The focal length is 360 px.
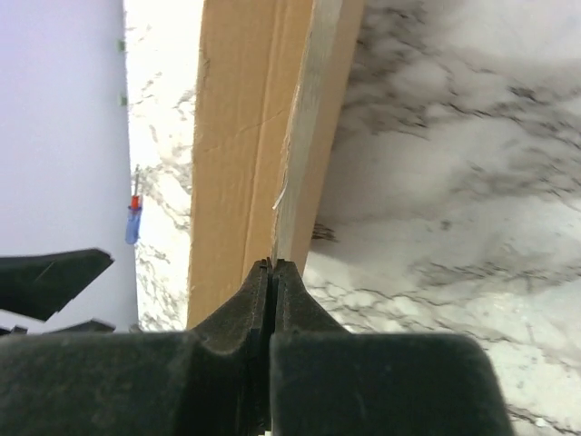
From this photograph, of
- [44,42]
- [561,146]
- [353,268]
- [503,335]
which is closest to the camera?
[561,146]

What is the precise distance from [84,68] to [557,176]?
2.537 feet

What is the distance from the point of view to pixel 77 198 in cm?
71.7

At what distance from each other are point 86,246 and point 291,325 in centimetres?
80.3

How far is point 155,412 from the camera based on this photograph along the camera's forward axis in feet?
0.100

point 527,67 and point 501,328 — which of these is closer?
point 527,67

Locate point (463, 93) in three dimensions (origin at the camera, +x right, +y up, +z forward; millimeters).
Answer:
(110, 83, 229)

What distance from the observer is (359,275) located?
31.2 centimetres

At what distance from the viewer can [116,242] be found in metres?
0.790

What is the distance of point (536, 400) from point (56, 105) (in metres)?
0.808

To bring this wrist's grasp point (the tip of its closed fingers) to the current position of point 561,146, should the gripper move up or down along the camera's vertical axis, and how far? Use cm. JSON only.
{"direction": "up", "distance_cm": 6.0}

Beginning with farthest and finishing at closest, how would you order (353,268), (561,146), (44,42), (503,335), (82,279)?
(44,42), (353,268), (82,279), (503,335), (561,146)

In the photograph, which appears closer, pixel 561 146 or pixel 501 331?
pixel 561 146

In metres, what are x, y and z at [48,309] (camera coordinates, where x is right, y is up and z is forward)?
(-0.179, -0.065, 0.257)

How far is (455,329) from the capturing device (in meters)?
0.252

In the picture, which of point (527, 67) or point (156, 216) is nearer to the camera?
point (527, 67)

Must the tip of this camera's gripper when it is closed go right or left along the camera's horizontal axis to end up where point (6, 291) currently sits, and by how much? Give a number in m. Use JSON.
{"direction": "left", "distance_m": 0.187}

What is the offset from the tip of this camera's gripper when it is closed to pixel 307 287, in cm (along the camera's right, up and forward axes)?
(2.0, -4.9, 21.4)

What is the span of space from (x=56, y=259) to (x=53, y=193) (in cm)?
54.8

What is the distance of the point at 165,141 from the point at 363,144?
39.2cm

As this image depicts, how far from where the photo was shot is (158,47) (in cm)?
55.4

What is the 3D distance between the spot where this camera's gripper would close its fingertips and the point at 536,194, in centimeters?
16.2

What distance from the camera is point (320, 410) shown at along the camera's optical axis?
0.096 ft

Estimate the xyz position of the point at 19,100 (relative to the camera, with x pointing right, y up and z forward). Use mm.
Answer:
(-484, 212, 621)

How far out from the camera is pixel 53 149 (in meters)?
0.670

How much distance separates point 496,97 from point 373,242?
136 millimetres

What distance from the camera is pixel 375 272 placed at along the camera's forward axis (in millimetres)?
298
